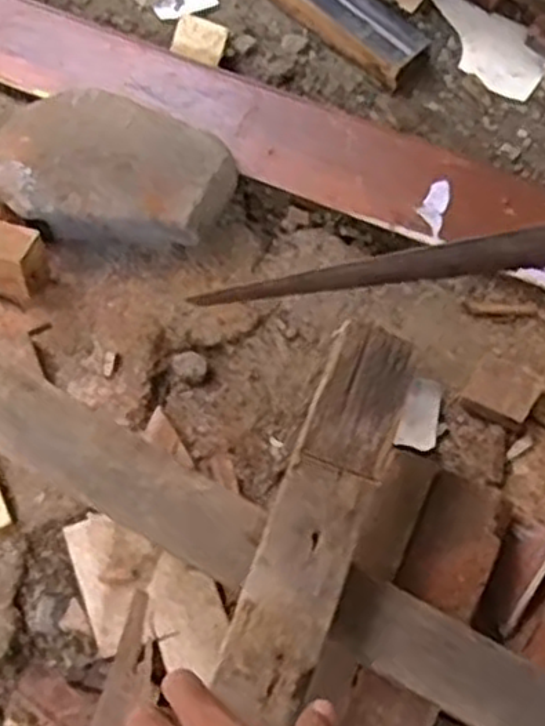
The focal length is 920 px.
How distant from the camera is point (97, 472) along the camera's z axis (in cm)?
64.7

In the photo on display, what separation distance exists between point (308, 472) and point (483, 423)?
240 millimetres

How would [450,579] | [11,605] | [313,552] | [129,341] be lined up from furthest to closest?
[129,341]
[11,605]
[450,579]
[313,552]

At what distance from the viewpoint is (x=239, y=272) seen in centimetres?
85.1

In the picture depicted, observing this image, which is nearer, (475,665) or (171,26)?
(475,665)

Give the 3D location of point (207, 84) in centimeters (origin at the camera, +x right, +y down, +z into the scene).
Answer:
(-6.1, -26.4, 88.3)

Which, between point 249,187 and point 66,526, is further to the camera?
point 249,187

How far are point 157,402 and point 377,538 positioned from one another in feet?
0.822

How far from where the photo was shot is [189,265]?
2.807 feet

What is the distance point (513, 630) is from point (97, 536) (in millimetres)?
340

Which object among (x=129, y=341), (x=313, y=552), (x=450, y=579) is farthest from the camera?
(x=129, y=341)

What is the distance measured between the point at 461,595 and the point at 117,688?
0.272 metres

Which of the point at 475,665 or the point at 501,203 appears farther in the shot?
the point at 501,203

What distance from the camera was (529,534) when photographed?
71.5 centimetres

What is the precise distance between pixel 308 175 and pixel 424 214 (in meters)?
0.115

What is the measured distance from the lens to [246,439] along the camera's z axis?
805mm

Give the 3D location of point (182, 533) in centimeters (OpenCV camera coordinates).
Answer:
(-6.2, 11.8, 64.2)

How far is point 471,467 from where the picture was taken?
0.775 m

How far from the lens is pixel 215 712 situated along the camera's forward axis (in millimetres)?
528

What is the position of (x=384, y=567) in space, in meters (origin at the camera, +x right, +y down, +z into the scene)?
(0.081, 0.147, 0.662)

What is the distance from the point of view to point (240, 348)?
0.833 meters

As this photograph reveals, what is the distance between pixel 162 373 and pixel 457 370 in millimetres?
261

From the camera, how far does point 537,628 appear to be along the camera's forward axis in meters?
0.715
